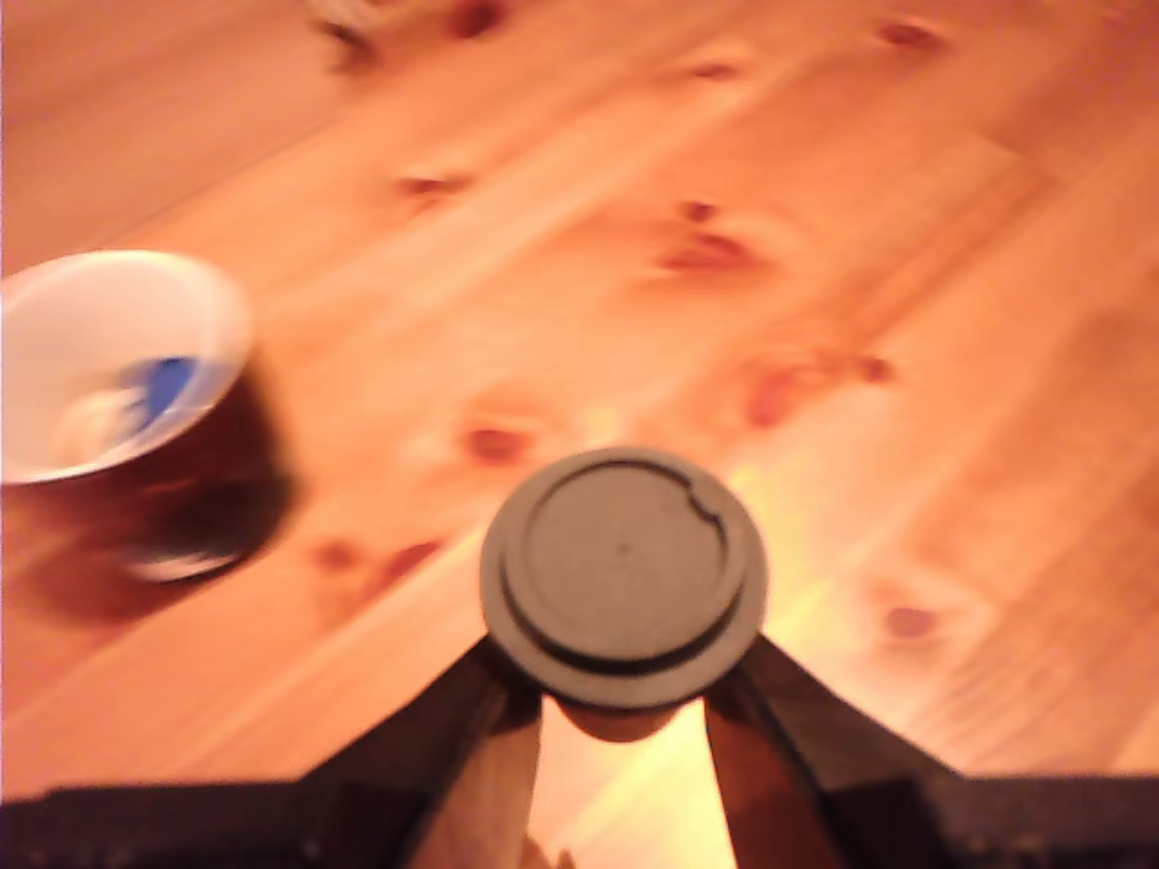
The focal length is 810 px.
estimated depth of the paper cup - 240 millimetres
